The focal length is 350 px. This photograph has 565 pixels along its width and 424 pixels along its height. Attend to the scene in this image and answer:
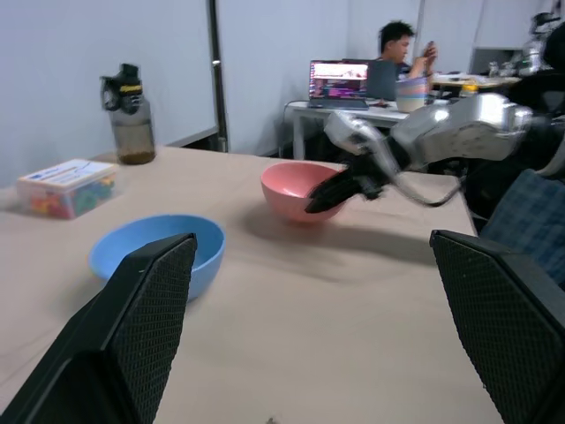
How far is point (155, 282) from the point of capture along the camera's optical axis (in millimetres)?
73

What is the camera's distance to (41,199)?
0.566 m

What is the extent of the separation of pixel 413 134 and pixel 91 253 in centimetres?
37.3

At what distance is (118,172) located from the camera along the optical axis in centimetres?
64.0

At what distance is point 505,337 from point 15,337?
1.337 ft

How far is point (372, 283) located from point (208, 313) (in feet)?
0.597

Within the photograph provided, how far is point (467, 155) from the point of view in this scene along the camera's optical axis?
391 millimetres

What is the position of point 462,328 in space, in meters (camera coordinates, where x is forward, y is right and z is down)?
(0.088, 0.045, 0.029)

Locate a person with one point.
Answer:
(402, 53)

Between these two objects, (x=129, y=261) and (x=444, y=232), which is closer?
(x=129, y=261)

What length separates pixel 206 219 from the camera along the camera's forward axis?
413 millimetres

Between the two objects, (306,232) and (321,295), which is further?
(306,232)

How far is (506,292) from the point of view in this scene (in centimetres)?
6.9

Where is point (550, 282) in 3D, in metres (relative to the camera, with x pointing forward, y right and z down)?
(0.068, 0.053, 0.013)

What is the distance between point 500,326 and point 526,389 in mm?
12

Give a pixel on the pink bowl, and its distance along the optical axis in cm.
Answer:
(291, 181), 58.1 cm

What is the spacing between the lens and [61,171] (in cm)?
60.1

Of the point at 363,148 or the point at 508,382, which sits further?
the point at 363,148

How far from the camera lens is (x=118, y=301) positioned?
64 millimetres
